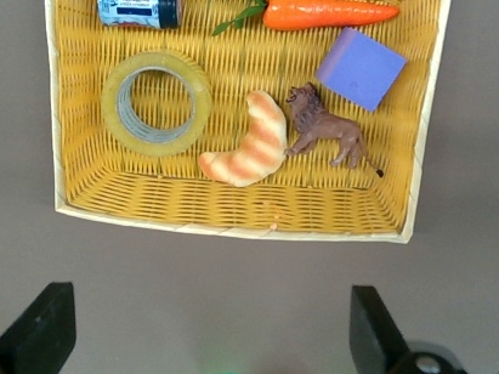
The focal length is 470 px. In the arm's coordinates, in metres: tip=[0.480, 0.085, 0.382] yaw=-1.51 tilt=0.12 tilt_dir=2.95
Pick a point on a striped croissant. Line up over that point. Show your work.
Striped croissant: pixel (260, 154)
Spot straight below the gripper: (245, 100)
Error right in the picture ≈ 0.017 m
Error up in the picture ≈ -0.053 m
Picture right, in the arm's axes = (cos(yaw), sin(yaw)) = (cos(-1.51), sin(-1.51)) = (0.061, -0.998)
Picture up, in the arm's axes = (-sin(yaw), cos(yaw)) = (0.998, 0.061)
Move = error right × picture right + error up × picture up = 0.017 × (0.061, -0.998) + (-0.053) × (0.998, 0.061) = (-0.052, -0.020) m
New position = tip + move = (0.480, 0.085) + (-0.052, -0.020) = (0.428, 0.065) m
Distance to move = √((-0.052)² + (-0.020)²) = 0.056 m
Already lined up (within 0.02 m)? 0.056 ≥ 0.02, so no
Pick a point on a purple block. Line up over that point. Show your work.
Purple block: pixel (359, 68)
Spot straight below the gripper: (245, 100)
Error right in the picture ≈ 0.114 m
Error up in the picture ≈ 0.041 m
Picture right, in the arm's axes = (cos(yaw), sin(yaw)) = (cos(-1.51), sin(-1.51)) = (0.061, -0.998)
Picture up, in the arm's axes = (-sin(yaw), cos(yaw)) = (0.998, 0.061)
Move = error right × picture right + error up × picture up = 0.114 × (0.061, -0.998) + 0.041 × (0.998, 0.061) = (0.048, -0.111) m
New position = tip + move = (0.480, 0.085) + (0.048, -0.111) = (0.528, -0.026) m
Distance to move = √(0.048² + (-0.111)²) = 0.121 m
Already lined up (within 0.02 m)? 0.121 ≥ 0.02, so no
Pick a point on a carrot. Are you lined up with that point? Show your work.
Carrot: pixel (289, 9)
Spot straight below the gripper: (245, 100)
Error right in the picture ≈ 0.047 m
Error up in the picture ≈ 0.098 m
Picture right, in the arm's axes = (cos(yaw), sin(yaw)) = (cos(-1.51), sin(-1.51)) = (0.061, -0.998)
Picture up, in the arm's axes = (-sin(yaw), cos(yaw)) = (0.998, 0.061)
Move = error right × picture right + error up × picture up = 0.047 × (0.061, -0.998) + 0.098 × (0.998, 0.061) = (0.101, -0.041) m
New position = tip + move = (0.480, 0.085) + (0.101, -0.041) = (0.581, 0.044) m
Distance to move = √(0.101² + (-0.041)²) = 0.109 m
Lined up (within 0.02 m)? 0.109 ≥ 0.02, so no
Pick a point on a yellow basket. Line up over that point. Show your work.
Yellow basket: pixel (108, 183)
Spot straight below the gripper: (245, 100)
Error right in the picture ≈ -0.158 m
Error up in the picture ≈ -0.093 m
Picture right, in the arm's axes = (cos(yaw), sin(yaw)) = (cos(-1.51), sin(-1.51)) = (0.061, -0.998)
Picture up, in the arm's axes = (-sin(yaw), cos(yaw)) = (0.998, 0.061)
Move = error right × picture right + error up × picture up = -0.158 × (0.061, -0.998) + (-0.093) × (0.998, 0.061) = (-0.102, 0.152) m
New position = tip + move = (0.480, 0.085) + (-0.102, 0.152) = (0.378, 0.237) m
Distance to move = √((-0.102)² + 0.152²) = 0.183 m
Already lined up (within 0.02 m)? 0.183 ≥ 0.02, so no
